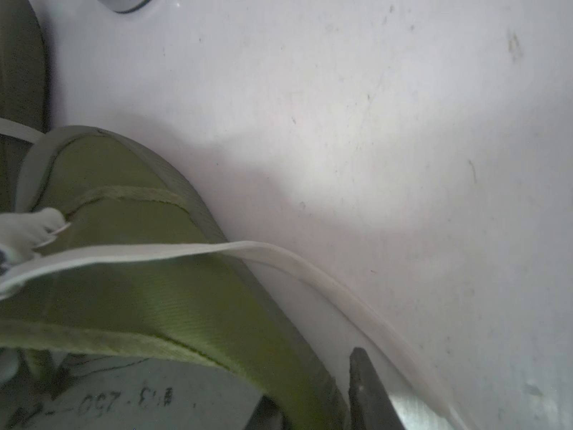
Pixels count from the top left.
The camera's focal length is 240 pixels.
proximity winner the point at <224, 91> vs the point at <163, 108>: The point at <224, 91>.
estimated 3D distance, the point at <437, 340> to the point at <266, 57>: 0.149 m.
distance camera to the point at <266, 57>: 0.133 m.
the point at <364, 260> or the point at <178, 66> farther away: The point at <178, 66>.
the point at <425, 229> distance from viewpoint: 0.093 m.
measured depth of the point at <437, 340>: 0.088 m.
